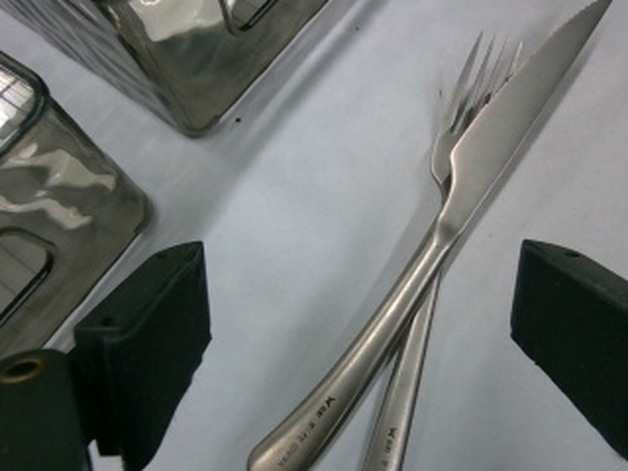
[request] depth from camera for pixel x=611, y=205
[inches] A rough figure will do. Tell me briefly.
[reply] I'd say 7 inches.
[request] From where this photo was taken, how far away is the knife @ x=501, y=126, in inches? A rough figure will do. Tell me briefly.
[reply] It's roughly 6 inches from the lens.
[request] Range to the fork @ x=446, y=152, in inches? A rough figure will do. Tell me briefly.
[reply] Maybe 7 inches.
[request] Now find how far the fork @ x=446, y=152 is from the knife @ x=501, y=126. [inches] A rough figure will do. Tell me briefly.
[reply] Looks like 1 inch.
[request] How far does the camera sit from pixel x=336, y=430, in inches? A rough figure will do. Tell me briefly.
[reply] Maybe 6 inches.
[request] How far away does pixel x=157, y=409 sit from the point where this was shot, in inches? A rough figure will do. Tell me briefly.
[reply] Pixel x=157, y=409 sits about 3 inches away.
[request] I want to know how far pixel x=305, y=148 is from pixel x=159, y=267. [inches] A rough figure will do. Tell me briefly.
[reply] 4 inches
